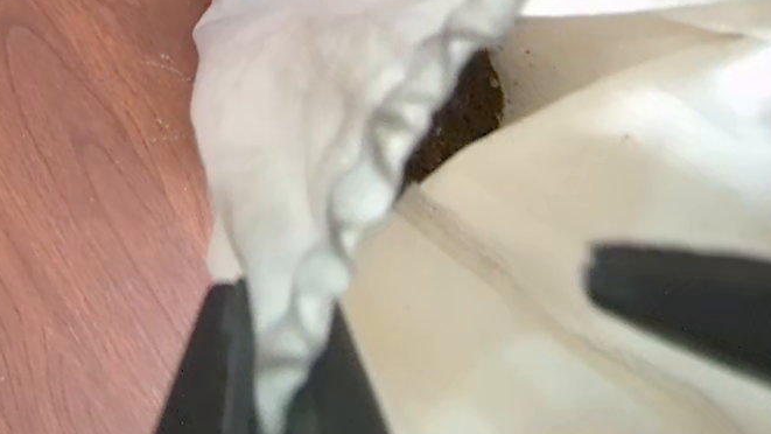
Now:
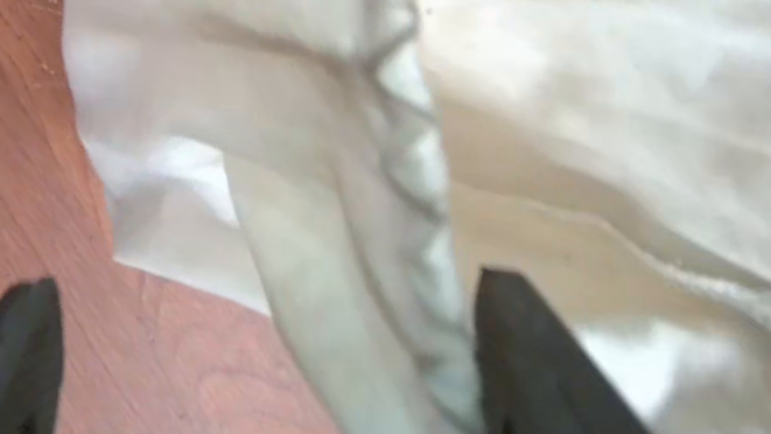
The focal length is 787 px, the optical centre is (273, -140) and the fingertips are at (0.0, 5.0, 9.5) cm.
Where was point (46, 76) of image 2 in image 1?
[161, 130]
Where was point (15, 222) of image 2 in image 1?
[138, 272]
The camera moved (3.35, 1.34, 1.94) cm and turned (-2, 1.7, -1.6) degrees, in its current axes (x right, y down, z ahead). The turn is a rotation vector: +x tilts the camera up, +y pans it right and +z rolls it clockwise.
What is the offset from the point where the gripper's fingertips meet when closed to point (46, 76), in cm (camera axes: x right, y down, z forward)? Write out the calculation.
Match in image 1: (161, 130)
Lens distortion: small
Corrected for the turn = (161, 130) rotated by (2, -1.7, 1.6) degrees = (131, 97)
Shift in x = 131 - 46 = 85 px
Pixels from centre = 131 - 273 = -142 px
Depth = (focal length * move right - pixels from centre * move ahead) / shift = (787 * 3.35 - (-142) * 1.94) / 85 = (2636.45 - (-275.48)) / 85 = 2911.93 / 85 = 34.3 cm
Right of the camera ~ -9.9 cm
Down from the camera ~ 8.8 cm
From the fingertips = (right, down, depth) - fingertips = (-9.9, 8.8, 34.3) - (0.0, 5.0, 9.5) = (-9.9, 3.8, 24.8) cm
Between the fingers? no
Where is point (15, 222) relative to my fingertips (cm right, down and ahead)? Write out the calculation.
Match in image 1: (138, 272)
Lens distortion: small
Corrected for the turn = (138, 272) rotated by (2, -1.7, 1.6) degrees = (105, 236)
Shift in x = 105 - 15 = 90 px
Pixels from centre = 105 - 273 = -168 px
Depth = (focal length * move right - pixels from centre * move ahead) / shift = (787 * 3.35 - (-168) * 1.94) / 90 = (2636.45 - (-325.92)) / 90 = 2962.37 / 90 = 32.9 cm
Right of the camera ~ -10.8 cm
Down from the camera ~ 14.2 cm
From the fingertips = (right, down, depth) - fingertips = (-10.8, 14.2, 32.9) - (0.0, 5.0, 9.5) = (-10.8, 9.2, 23.4) cm
Between the fingers? no
